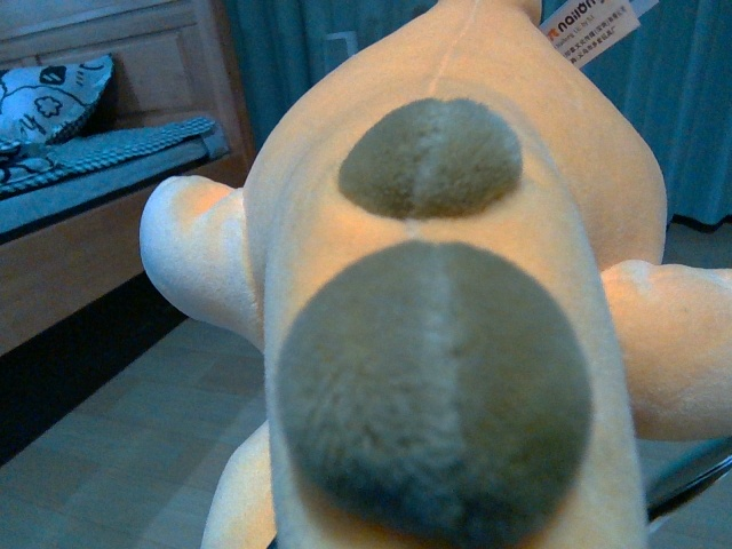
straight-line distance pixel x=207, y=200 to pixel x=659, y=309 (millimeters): 115
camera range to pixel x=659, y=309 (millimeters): 91
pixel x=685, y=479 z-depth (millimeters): 130
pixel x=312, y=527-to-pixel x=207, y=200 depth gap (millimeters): 69
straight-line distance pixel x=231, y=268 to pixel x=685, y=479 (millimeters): 141
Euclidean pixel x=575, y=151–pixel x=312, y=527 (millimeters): 94
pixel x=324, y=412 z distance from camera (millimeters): 60
